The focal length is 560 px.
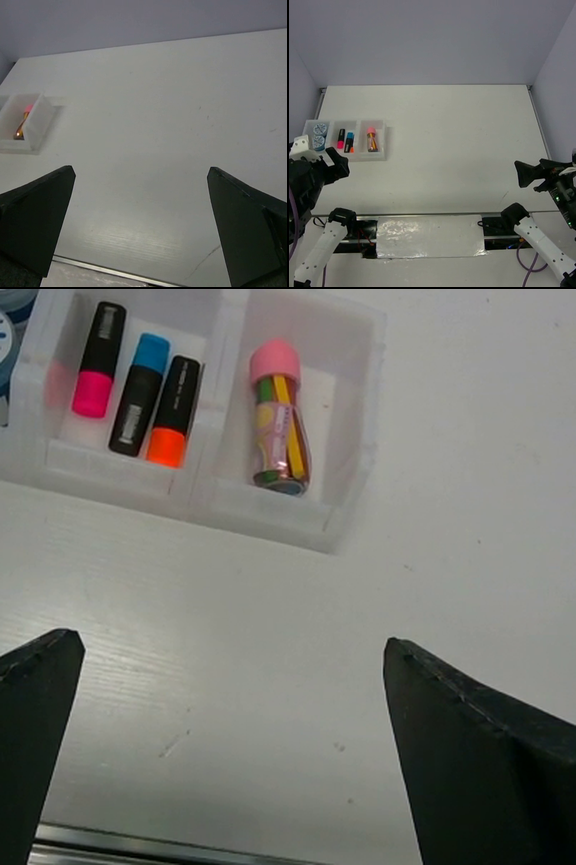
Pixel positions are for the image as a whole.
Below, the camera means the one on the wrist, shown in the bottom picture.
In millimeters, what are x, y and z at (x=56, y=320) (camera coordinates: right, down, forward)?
(-156, -172, 368)

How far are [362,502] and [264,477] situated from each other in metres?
0.102

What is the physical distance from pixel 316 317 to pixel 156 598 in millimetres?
255

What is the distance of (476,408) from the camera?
54.9 centimetres

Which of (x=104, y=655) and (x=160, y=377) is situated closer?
(x=104, y=655)

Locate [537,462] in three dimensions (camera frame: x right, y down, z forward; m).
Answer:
(0.237, -0.109, 0.552)

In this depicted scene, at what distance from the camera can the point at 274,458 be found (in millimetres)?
426

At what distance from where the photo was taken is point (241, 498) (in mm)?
414

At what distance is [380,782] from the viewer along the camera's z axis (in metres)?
0.431

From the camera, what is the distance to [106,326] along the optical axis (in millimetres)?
445

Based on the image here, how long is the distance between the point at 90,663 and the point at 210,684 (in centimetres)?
8.8

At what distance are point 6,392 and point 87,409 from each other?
0.062 m

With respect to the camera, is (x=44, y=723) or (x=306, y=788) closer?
(x=44, y=723)

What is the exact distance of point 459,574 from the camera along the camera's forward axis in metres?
0.497

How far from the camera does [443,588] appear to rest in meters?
0.489

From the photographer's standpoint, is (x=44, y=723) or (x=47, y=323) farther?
(x=47, y=323)

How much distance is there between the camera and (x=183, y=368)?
45.4 cm
